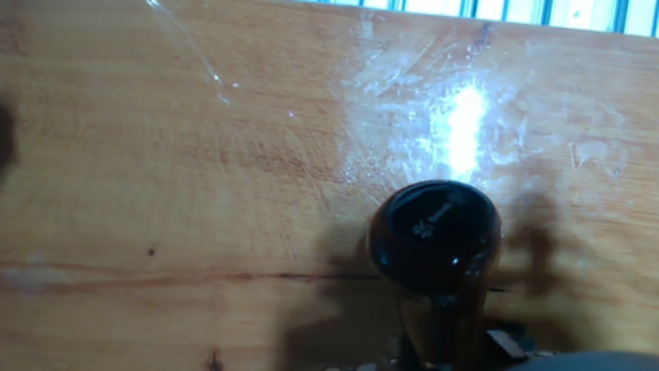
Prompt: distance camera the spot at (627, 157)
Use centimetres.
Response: Roughly 36.9 centimeters

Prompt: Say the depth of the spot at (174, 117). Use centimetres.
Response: Roughly 40.3 centimeters

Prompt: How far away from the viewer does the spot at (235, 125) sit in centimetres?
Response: Roughly 39.9 centimeters

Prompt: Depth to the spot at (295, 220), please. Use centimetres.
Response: Roughly 39.4 centimeters

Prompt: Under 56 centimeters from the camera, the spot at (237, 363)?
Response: Yes

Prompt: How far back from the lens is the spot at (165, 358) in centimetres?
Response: Roughly 40.5 centimeters

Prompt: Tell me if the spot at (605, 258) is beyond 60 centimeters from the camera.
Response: No

